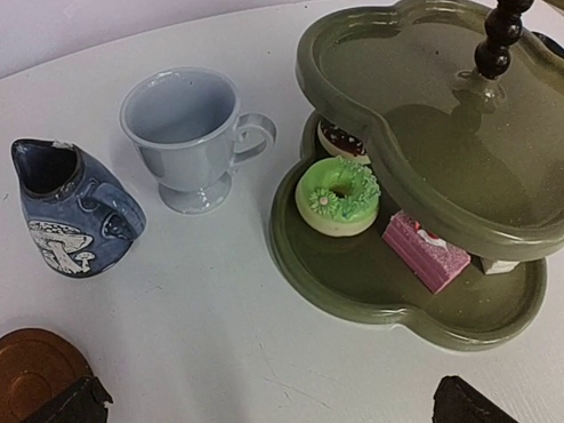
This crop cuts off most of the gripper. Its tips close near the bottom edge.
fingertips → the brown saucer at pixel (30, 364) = 23.8 cm.
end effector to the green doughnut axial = 23.1 cm.
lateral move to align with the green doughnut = Right 5.4 cm.
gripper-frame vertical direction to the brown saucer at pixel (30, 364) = Down.
